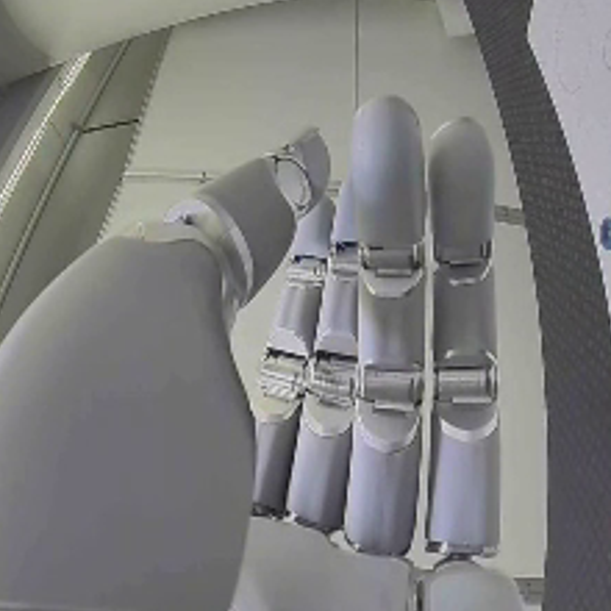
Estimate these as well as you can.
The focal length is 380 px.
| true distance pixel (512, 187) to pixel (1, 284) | 6.7 ft |
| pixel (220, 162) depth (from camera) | 4.1 ft |
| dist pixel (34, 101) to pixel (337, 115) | 4.4 ft |
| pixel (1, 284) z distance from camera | 4.2 ft |
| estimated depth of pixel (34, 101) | 4.3 ft |
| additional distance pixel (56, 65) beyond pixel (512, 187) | 0.7 ft |
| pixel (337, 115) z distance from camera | 4.4 ft |
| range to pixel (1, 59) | 3.9 ft |
